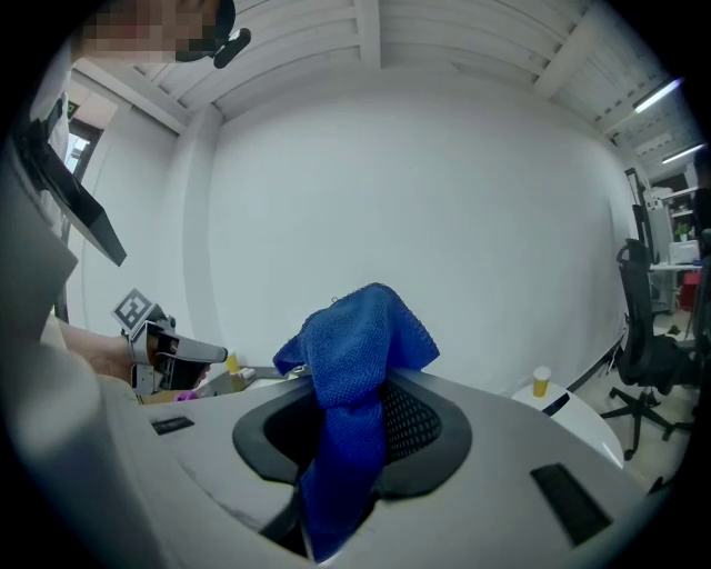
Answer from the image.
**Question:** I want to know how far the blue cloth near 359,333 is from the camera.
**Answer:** 88 mm

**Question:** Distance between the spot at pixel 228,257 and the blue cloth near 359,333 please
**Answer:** 1360 mm

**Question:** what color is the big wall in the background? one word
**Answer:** White

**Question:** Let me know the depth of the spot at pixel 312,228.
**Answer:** 962 mm

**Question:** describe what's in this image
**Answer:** A fisheye wrist-camera view of a black gripper holding a blue cloth in a white-walled room, with a person's arm in a wearable device at left and an office chair at right.

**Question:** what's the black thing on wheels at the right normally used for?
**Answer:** Sitting on

